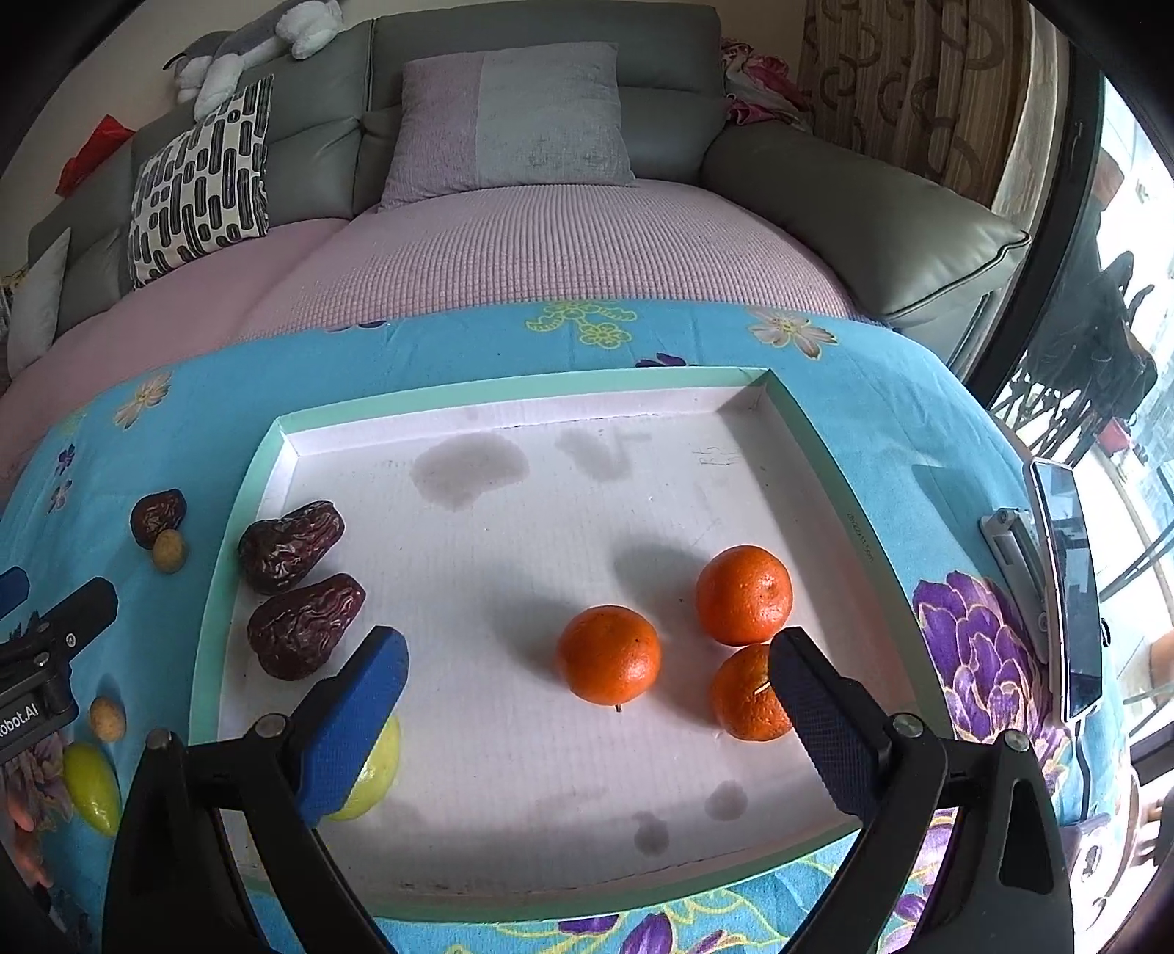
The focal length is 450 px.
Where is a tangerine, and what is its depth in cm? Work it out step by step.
Position in the image: (609, 650)
Edges: (587, 700), (631, 610)
Apparent span = sqrt((631 - 587)^2 + (700 - 610)^2) = 100 px
Real span: about 3.3 cm
Distance = focal length * real span / apparent span = 450 * 3.3 / 100 = 14.8 cm
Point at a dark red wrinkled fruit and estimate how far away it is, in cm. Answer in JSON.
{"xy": [295, 630], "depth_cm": 13.7}
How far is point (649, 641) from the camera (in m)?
0.141
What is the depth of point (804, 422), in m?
0.213
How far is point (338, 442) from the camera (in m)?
0.223
